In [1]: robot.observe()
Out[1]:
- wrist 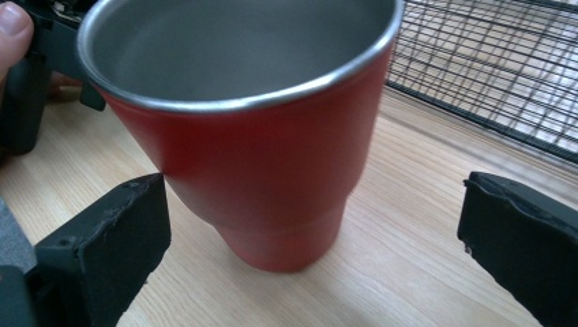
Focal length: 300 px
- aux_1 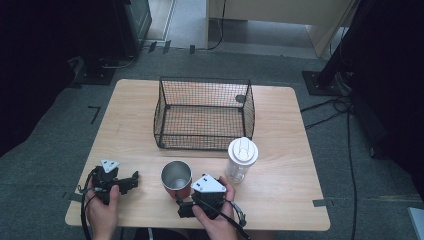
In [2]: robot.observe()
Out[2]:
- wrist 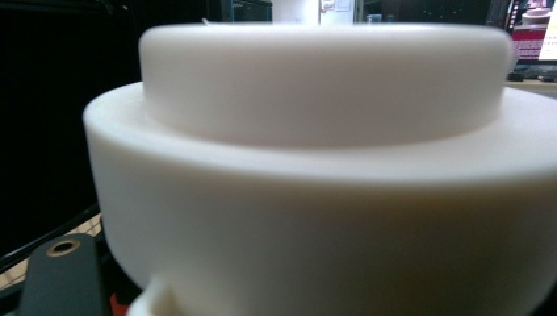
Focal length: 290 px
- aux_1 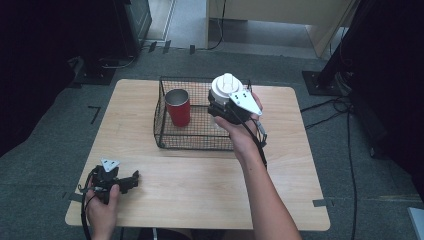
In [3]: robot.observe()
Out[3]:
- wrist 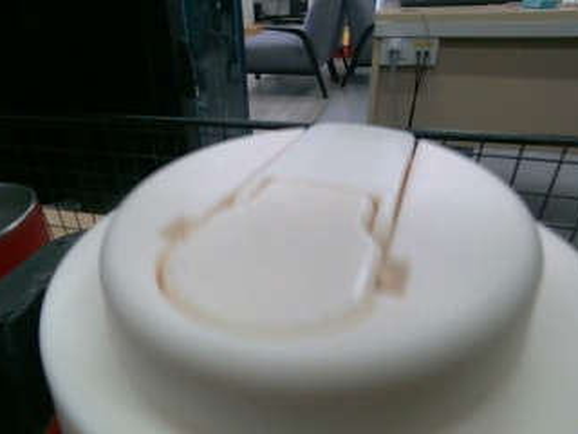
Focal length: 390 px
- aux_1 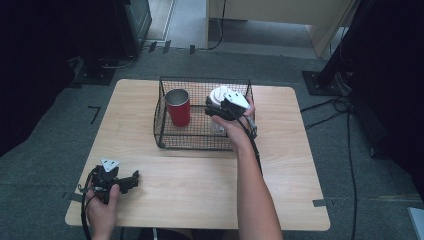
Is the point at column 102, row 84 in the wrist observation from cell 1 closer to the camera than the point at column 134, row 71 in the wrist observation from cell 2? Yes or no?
Yes.

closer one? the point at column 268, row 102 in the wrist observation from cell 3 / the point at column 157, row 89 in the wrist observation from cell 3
point at column 157, row 89 in the wrist observation from cell 3

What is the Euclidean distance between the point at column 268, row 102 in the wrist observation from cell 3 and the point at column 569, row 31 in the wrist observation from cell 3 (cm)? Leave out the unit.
213.6

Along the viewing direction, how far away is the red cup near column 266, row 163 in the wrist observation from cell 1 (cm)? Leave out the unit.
6.9

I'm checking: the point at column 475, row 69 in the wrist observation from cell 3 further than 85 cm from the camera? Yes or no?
Yes.

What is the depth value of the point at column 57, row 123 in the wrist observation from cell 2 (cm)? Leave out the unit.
106.1

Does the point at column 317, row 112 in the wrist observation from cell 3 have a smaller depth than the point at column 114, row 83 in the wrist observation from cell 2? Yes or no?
No.

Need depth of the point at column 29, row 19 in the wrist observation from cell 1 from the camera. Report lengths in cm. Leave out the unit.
16.9

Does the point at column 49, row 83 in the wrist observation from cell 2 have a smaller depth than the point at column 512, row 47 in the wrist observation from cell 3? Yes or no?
Yes.

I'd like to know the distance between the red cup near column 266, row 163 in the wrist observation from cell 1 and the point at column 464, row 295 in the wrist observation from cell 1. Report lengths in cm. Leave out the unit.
14.2

